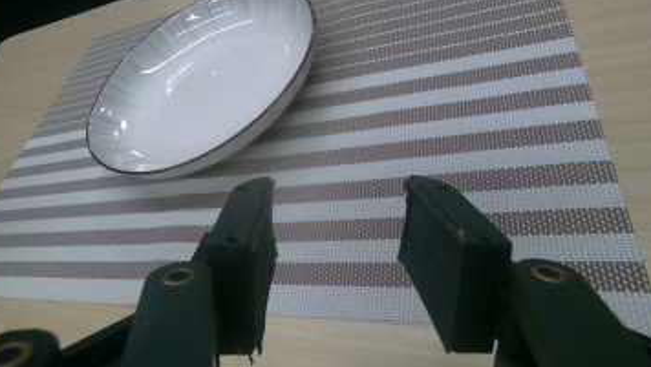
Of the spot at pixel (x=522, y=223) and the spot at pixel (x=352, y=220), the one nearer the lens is the spot at pixel (x=522, y=223).
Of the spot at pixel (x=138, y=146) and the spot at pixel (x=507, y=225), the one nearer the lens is the spot at pixel (x=507, y=225).
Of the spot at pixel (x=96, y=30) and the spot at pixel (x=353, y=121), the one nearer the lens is the spot at pixel (x=353, y=121).
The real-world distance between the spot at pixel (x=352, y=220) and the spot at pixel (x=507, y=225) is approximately 70 millimetres.
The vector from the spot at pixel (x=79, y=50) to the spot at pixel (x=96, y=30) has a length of 34 millimetres.
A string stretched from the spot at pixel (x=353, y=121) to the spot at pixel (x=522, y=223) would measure 108 millimetres.
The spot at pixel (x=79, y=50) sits 445 millimetres from the camera.
